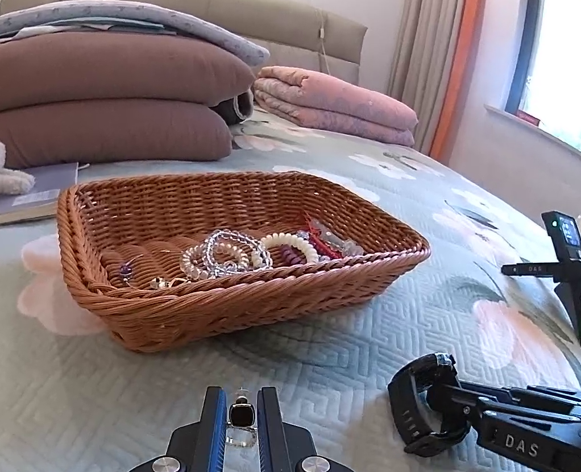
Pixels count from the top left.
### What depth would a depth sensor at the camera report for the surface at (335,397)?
8.1 inches

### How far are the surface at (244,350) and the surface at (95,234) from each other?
6.7 inches

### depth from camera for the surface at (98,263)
9.8 inches

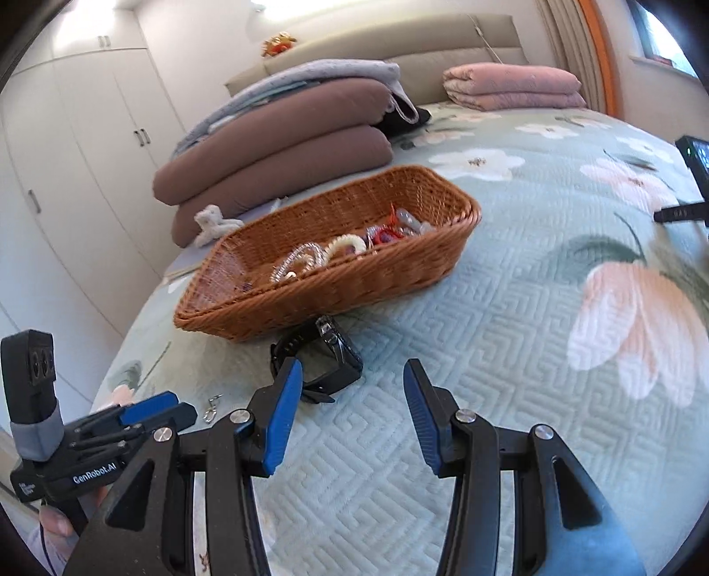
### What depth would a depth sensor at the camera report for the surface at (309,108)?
18.9 inches

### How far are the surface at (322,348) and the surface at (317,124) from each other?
19.7 inches

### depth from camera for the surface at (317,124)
19.7 inches

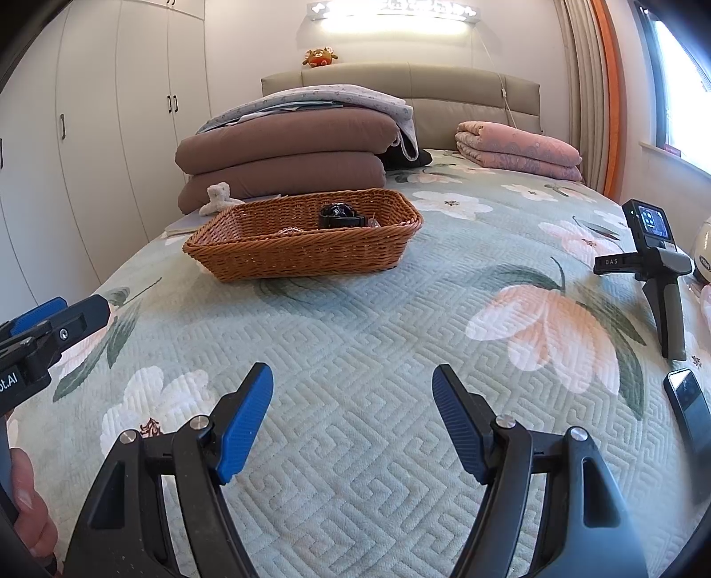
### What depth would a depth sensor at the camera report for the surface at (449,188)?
26.3 inches

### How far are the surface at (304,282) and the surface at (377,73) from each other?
65.2 inches

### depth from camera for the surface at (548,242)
15.0 inches

